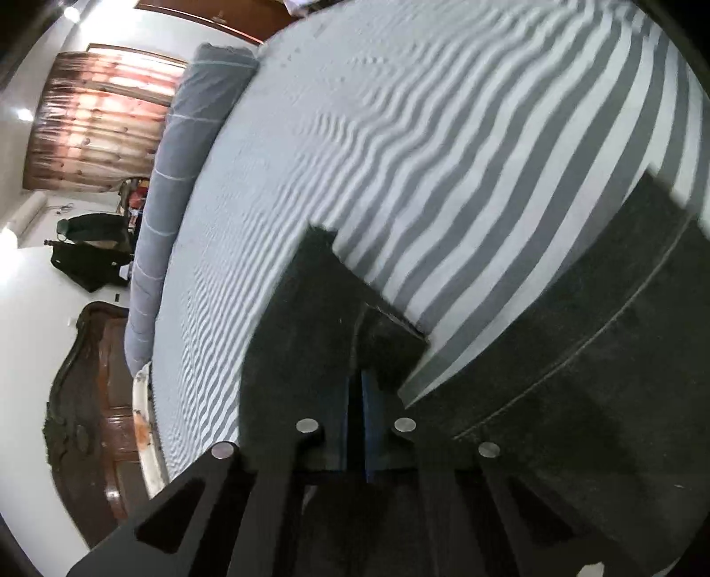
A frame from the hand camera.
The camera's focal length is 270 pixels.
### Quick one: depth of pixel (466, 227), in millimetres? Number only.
103

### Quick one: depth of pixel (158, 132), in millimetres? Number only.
2022

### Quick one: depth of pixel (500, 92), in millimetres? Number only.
91

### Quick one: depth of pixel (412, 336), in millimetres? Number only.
110

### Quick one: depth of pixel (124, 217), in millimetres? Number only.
1641

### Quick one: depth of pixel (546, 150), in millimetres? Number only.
78

